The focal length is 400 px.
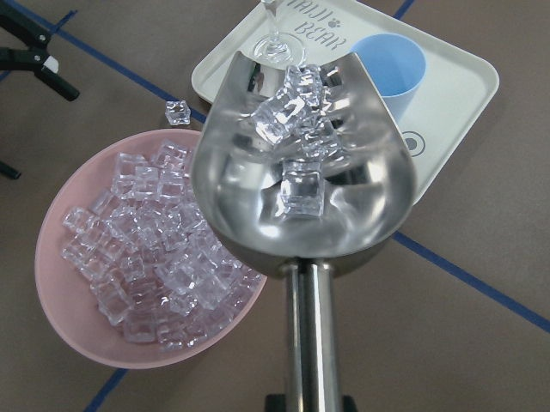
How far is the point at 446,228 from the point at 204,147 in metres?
0.303

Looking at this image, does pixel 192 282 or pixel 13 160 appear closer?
pixel 192 282

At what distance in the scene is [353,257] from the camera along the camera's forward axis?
0.150 metres

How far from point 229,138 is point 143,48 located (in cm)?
42.0

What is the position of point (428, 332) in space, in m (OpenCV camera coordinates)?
(0.138, 0.116, 0.361)

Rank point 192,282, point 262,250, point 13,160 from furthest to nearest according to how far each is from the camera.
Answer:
point 13,160 → point 192,282 → point 262,250

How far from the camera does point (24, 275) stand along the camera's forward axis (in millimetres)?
421

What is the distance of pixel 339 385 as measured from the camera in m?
0.120

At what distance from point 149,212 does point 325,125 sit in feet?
0.739

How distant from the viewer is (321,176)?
178mm

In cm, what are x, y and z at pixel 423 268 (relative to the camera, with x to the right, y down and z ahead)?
(14.2, 6.1, 38.3)

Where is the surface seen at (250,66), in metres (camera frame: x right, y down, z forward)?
(-0.014, -0.073, 0.210)

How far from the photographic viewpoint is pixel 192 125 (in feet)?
1.556

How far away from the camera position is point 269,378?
359 millimetres

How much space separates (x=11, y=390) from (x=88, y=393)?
0.079 meters

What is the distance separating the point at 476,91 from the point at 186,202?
34.5 cm

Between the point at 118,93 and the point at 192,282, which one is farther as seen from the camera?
the point at 118,93

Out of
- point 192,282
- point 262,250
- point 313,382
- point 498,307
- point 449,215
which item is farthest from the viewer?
point 449,215

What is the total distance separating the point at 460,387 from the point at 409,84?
28.5cm

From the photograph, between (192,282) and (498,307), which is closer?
(192,282)

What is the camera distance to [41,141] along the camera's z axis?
48.6 cm

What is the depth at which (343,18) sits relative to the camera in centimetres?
51.3

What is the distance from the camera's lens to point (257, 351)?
36.9 centimetres
